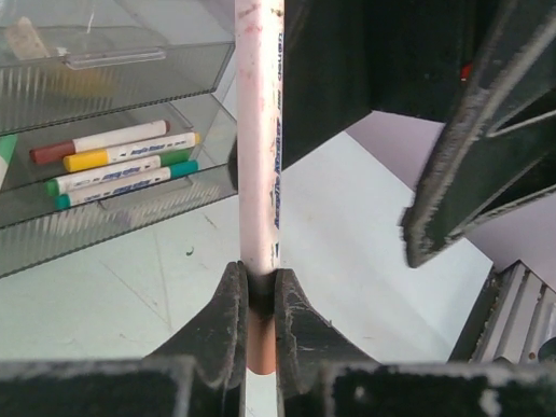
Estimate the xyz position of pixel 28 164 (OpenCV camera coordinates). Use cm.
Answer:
(-17.6, -3.1, 32.4)

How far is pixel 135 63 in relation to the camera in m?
0.30

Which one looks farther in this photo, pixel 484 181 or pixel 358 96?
pixel 358 96

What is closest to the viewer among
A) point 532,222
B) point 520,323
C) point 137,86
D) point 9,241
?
point 9,241

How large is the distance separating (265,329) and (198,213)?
36.7 cm

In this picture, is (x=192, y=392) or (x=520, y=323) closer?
(x=192, y=392)

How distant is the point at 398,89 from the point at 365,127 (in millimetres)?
541

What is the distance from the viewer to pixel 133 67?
30.6 cm

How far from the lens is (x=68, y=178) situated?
320mm

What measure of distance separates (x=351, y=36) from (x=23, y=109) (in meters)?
0.20

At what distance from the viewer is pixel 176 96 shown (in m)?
0.37

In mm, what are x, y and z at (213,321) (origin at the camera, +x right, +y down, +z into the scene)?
(-14, 24, 98)

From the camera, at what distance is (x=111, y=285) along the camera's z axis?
36.1cm

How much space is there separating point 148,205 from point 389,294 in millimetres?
294

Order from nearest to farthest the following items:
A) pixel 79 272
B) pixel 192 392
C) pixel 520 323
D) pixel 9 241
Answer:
pixel 192 392 < pixel 9 241 < pixel 79 272 < pixel 520 323

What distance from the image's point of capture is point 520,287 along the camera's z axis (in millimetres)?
625

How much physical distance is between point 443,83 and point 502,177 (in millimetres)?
59

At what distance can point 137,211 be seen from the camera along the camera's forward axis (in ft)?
1.03

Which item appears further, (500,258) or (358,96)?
(500,258)

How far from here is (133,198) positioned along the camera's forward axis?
0.979 ft

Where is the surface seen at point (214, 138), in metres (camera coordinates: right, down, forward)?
(-0.057, -0.063, 0.418)

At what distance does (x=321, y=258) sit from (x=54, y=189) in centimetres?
27.4

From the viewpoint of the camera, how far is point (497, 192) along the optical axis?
12.8cm
